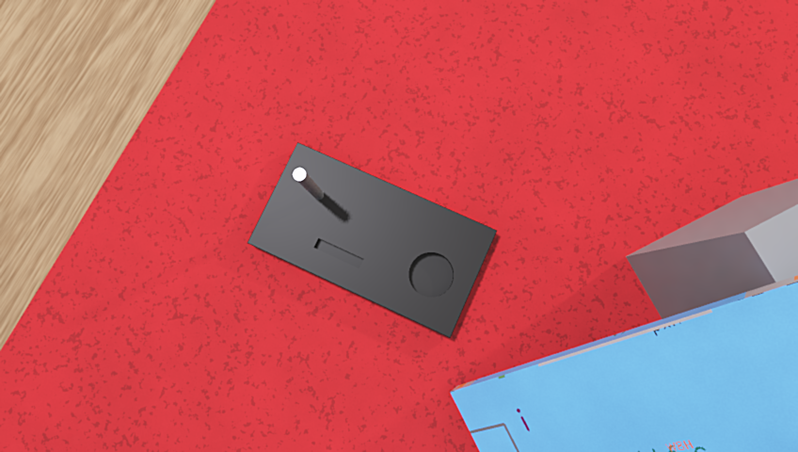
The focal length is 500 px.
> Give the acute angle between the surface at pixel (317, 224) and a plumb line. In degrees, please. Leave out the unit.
90
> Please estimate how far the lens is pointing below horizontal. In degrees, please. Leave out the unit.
81
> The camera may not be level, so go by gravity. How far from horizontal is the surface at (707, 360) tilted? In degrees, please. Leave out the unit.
41
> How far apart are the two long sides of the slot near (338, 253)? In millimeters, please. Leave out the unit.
6
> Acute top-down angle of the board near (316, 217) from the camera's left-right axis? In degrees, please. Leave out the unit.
25
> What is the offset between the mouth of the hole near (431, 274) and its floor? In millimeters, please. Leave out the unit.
6
